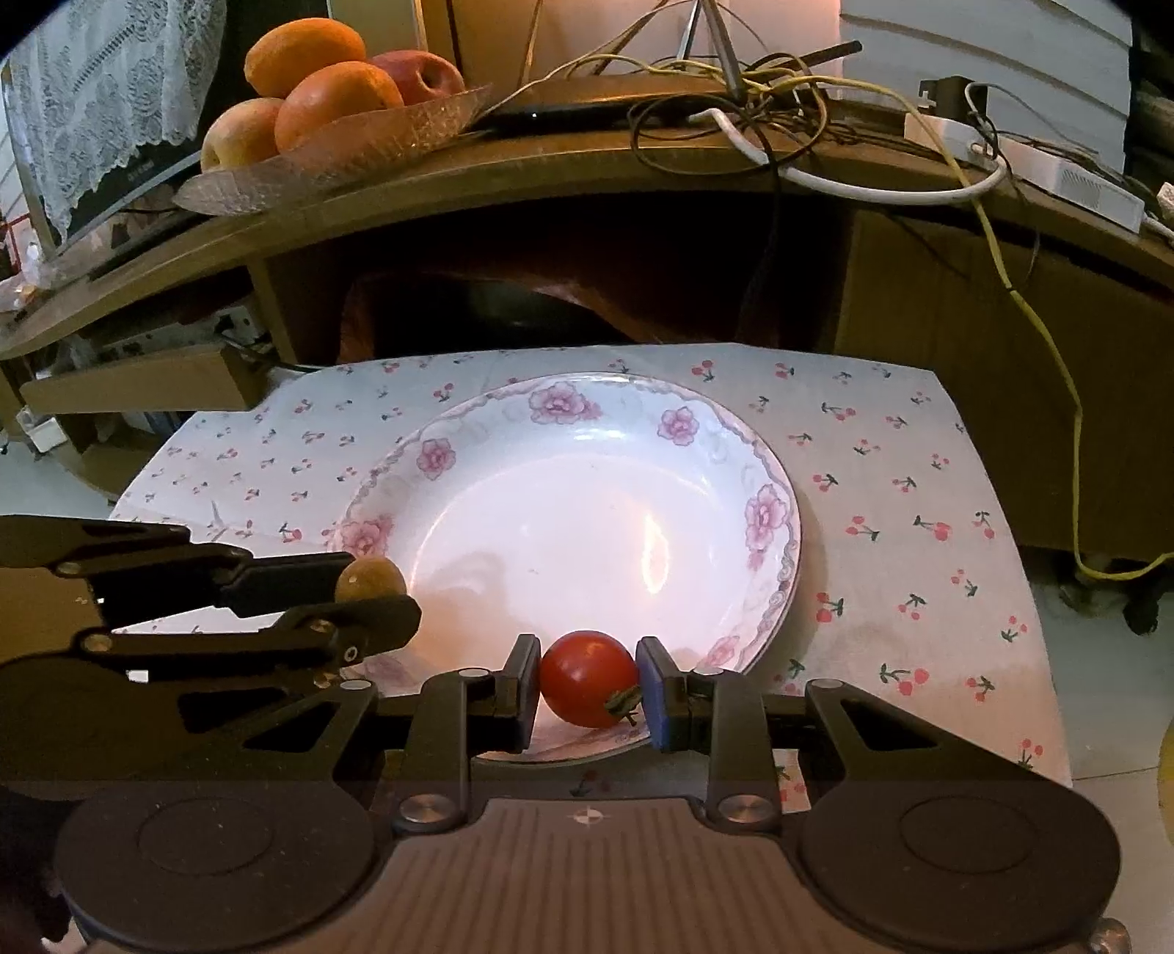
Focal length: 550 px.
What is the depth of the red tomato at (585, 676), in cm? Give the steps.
Actual size ≈ 2.4 cm
Opposite edges: (564, 719), (607, 635)
Size in pixels = √((607 − 564)² + (719 − 635)²) = 94 px
Distance = focal length × actual size ÷ size in pixels = 550 × 2.4 ÷ 94 = 14.0 cm
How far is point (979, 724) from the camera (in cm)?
14.8
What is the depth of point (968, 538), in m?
0.201
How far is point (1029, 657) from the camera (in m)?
0.158
